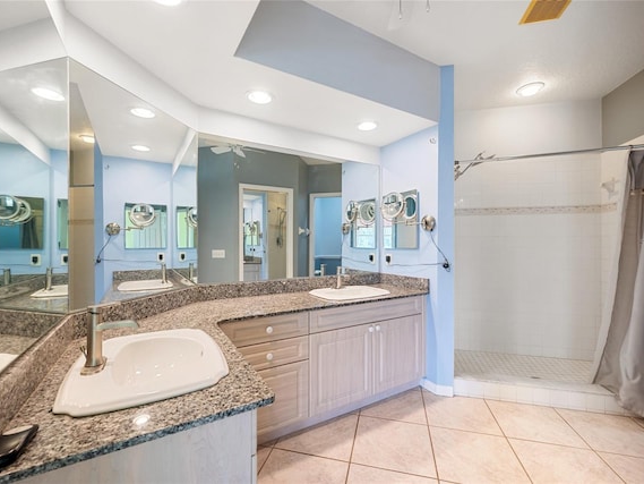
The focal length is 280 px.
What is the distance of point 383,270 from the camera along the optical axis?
2.73 m

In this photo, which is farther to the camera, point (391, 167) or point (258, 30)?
point (391, 167)

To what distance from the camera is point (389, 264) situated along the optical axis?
8.75ft

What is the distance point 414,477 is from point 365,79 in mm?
2310

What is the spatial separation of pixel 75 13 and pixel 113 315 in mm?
1299

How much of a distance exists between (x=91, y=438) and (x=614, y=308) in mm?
3050

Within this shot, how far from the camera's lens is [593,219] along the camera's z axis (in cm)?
267

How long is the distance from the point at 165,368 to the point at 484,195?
3.06m

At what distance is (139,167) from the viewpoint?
1.53 metres

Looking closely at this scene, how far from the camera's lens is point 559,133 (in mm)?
2766

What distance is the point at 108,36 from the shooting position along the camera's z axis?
4.22 feet

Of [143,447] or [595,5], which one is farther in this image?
[595,5]

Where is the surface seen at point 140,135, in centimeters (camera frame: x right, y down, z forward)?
(-101, -59, 155)

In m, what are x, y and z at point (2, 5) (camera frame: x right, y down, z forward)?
(-0.88, -0.65, 0.77)

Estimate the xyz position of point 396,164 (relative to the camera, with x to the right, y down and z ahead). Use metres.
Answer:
(0.69, -0.71, 2.62)

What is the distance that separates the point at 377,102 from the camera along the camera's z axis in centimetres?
190

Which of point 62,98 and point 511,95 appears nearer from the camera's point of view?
point 62,98

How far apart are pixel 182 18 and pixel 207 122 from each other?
0.79 metres

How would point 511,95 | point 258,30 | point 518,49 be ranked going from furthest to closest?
1. point 511,95
2. point 518,49
3. point 258,30

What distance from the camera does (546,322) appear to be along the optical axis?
9.06 ft

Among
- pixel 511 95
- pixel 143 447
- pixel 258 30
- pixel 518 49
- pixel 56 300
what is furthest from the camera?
pixel 511 95

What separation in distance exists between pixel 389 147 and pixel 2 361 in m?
2.74

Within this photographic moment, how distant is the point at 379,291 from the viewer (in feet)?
7.53
